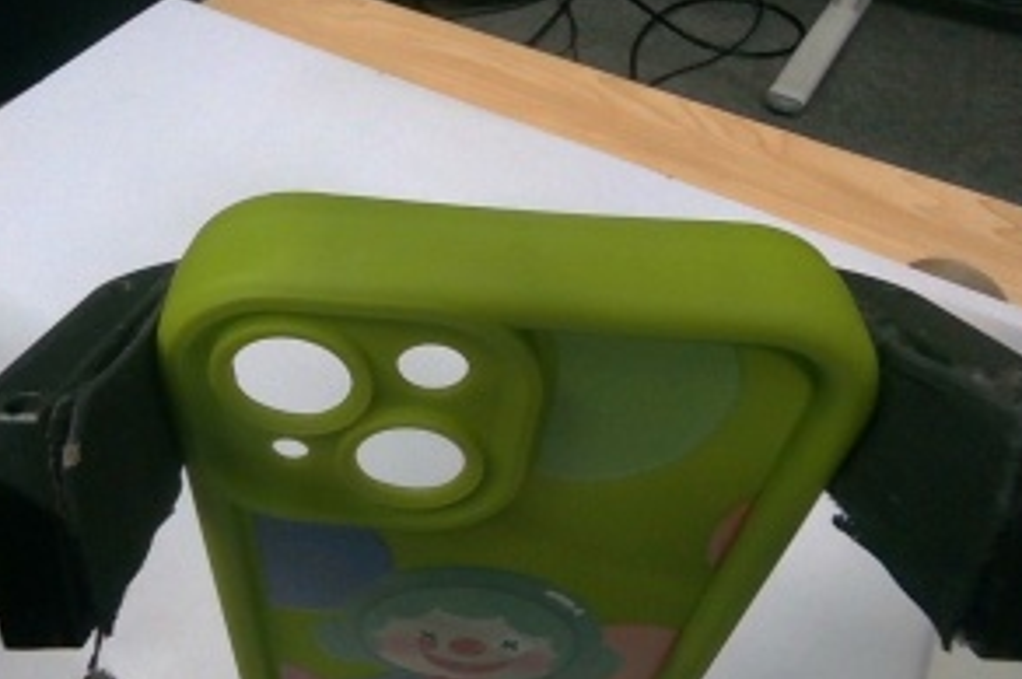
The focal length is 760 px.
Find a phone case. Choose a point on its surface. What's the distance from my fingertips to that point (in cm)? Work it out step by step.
Where the fingertips would meet: at (475, 309), depth ≈ 11.2 cm
Phone case: at (523, 411), depth ≈ 7.6 cm
Forward = object depth - fingertip depth = 7.6 - 11.2 = -3.6 cm
Right of the fingertips ≈ 0.2 cm
Down from the fingertips ≈ 0.8 cm
Straight-line distance = √(forward² + right² + down²) = √((-3.6)² + 0.2² + 0.8²) = 3.7 cm
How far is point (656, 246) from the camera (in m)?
0.074
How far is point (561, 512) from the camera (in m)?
0.087
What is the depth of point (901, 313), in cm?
7.8
